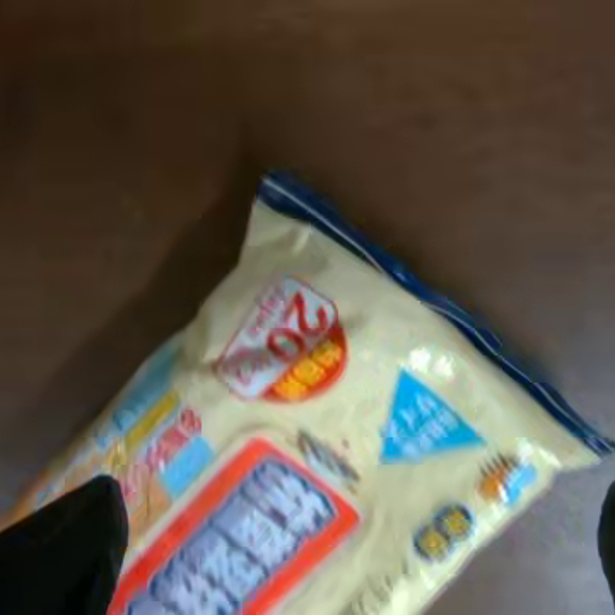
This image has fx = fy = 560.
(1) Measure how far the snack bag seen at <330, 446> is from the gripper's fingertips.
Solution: I estimate 56 mm.
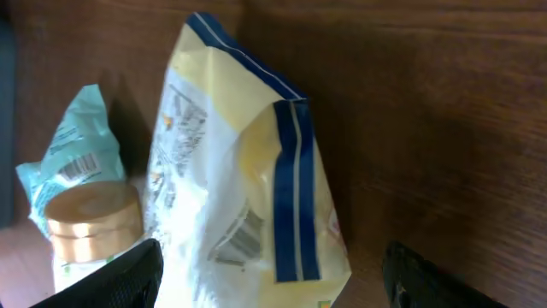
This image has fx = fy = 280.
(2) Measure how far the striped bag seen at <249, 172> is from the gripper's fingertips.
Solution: I estimate 29 mm.
